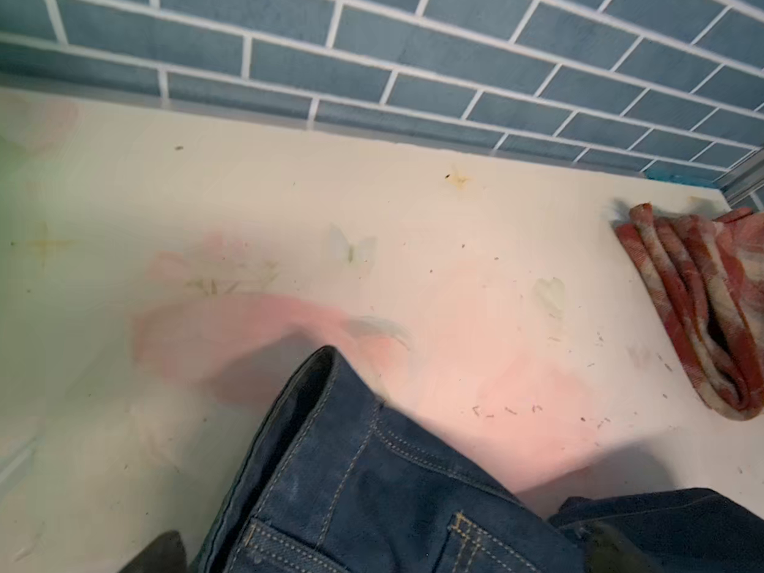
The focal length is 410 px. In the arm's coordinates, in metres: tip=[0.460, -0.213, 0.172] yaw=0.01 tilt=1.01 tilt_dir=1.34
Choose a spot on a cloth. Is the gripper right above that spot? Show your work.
Cloth: at (747, 346)
Going straight down, the gripper lands at: (282, 548)
Error right in the picture ≈ 0.397 m
Error up in the picture ≈ 0.147 m
Picture right, in the arm's axes = (cos(yaw), sin(yaw)) = (cos(0.01), sin(0.01)) = (1.000, 0.010)
Picture up, in the arm's axes = (-sin(yaw), cos(yaw)) = (-0.010, 1.000)
Move = error right × picture right + error up × picture up = 0.397 × (1.000, 0.010) + 0.147 × (-0.010, 1.000) = (0.396, 0.151) m
Goal = tip + move = (0.460, -0.213) + (0.396, 0.151) = (0.856, -0.062) m
Length of the move = √(0.396² + 0.151²) = 0.424 m
Lined up (within 0.02 m)? 0.424 ≥ 0.02, so no
